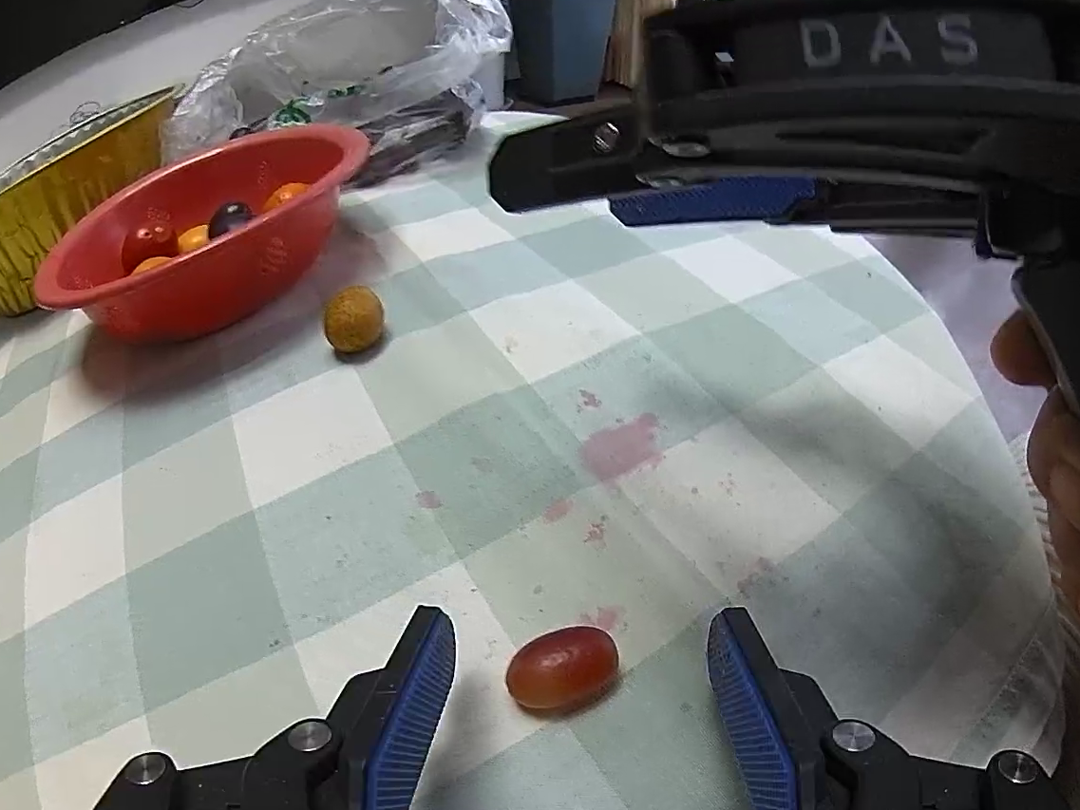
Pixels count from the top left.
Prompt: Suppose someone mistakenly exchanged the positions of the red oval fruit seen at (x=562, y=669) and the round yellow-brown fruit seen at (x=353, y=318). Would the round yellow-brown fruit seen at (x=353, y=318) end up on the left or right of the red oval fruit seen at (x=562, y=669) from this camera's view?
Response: right

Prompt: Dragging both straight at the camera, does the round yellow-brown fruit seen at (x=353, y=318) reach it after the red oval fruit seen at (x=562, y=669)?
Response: yes

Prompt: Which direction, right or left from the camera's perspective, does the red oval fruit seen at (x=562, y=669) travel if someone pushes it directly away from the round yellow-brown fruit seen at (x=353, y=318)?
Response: right

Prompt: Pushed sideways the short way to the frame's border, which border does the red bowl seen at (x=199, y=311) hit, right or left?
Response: left

